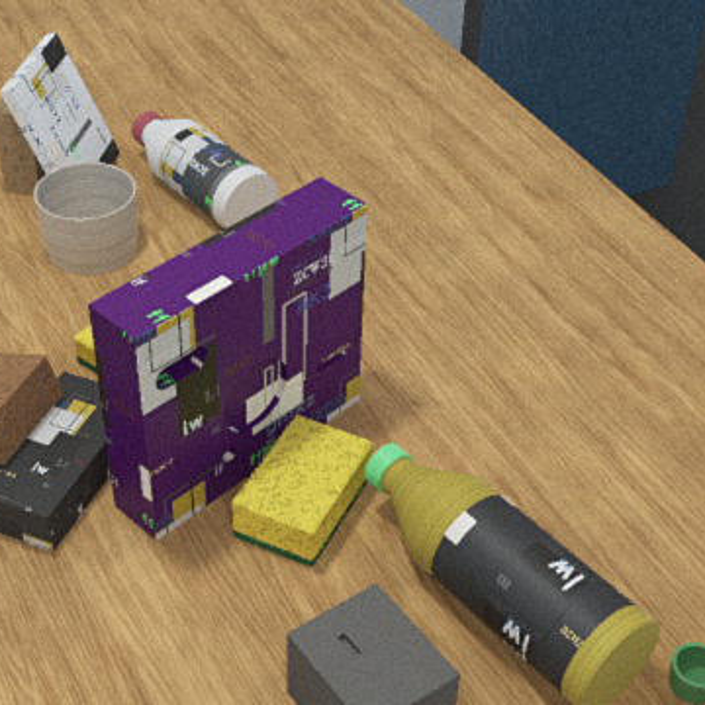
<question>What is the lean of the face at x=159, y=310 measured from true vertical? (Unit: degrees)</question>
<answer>around 89 deg</answer>
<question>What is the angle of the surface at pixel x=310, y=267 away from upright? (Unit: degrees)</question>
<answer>around 0 deg</answer>
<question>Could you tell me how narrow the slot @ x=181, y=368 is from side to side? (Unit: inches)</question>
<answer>around 0.7 inches</answer>
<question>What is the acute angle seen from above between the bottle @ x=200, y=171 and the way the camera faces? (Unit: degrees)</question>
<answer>around 43 deg</answer>
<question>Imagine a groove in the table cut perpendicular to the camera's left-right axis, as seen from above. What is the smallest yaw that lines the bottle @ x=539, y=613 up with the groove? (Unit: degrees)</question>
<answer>around 42 deg</answer>
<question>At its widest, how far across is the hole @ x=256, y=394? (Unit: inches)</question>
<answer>around 2.2 inches</answer>
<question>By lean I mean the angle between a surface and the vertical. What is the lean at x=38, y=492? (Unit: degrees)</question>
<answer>around 90 deg</answer>
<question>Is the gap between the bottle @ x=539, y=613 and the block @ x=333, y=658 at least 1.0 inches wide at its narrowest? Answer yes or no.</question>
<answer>yes</answer>
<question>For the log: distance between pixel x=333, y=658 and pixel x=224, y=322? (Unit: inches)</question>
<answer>around 8.2 inches</answer>
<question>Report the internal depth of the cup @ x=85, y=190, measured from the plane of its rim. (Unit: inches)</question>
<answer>around 2.0 inches</answer>
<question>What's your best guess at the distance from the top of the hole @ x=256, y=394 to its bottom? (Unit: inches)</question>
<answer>around 0.2 inches</answer>
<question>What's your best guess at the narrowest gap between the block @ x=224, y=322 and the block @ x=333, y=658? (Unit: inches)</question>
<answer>around 5.6 inches</answer>
